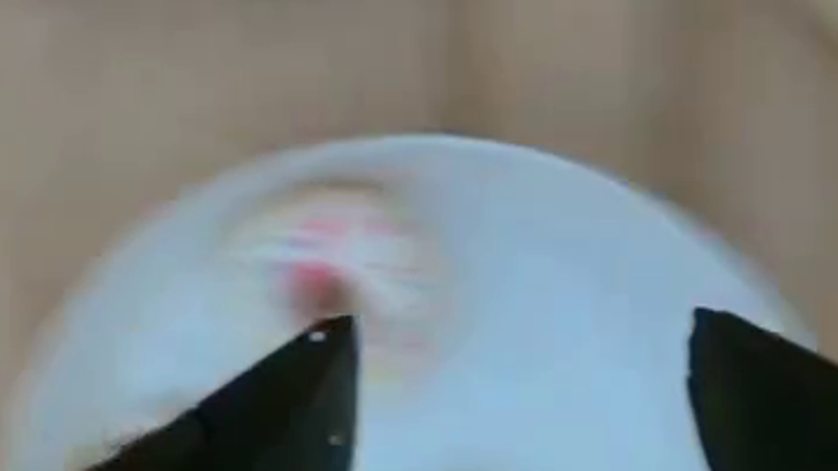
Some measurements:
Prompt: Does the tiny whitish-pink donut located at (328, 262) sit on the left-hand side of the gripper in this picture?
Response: Yep.

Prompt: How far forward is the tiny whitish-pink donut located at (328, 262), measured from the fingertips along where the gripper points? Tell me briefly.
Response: Estimated 6.3 centimeters.

